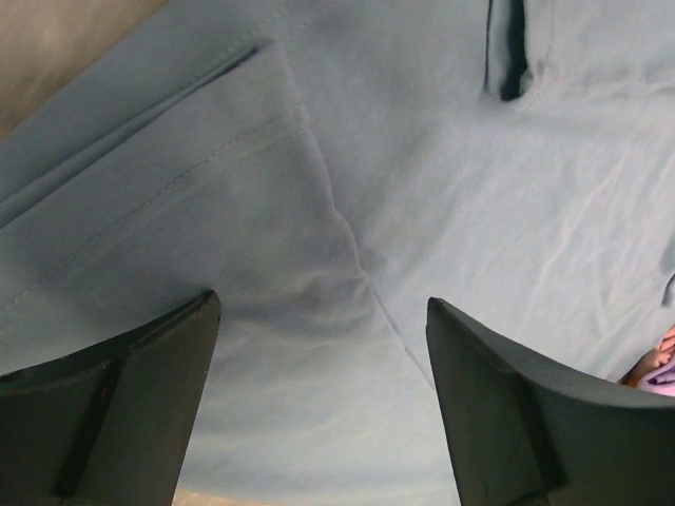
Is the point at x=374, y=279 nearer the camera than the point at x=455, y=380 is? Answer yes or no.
no
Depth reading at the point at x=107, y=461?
3.2 in
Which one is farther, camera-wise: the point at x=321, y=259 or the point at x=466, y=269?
the point at x=466, y=269
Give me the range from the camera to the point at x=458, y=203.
7.6 in
